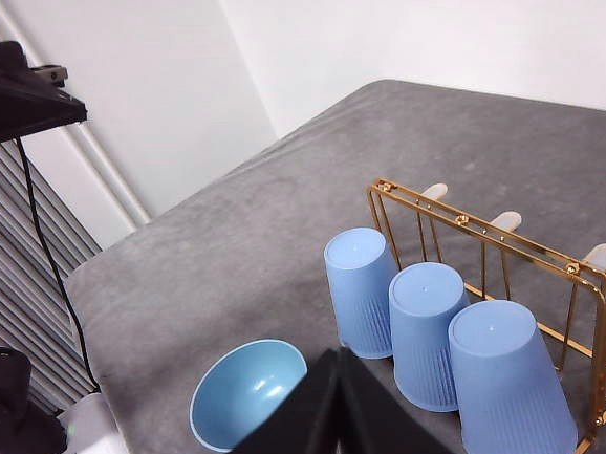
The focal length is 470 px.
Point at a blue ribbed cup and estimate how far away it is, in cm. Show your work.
Position in the image: (518, 425)
Opposite edges: (459, 409), (554, 374)
Size in pixels = √((554 − 459)² + (409 − 374)²) = 101 px
True size ≈ 6.8 cm
Depth = focal length × true size / size in pixels = 470 × 6.8 / 101 = 31.6 cm
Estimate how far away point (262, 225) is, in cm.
77.8
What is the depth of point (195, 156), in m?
1.579
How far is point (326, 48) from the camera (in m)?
1.180
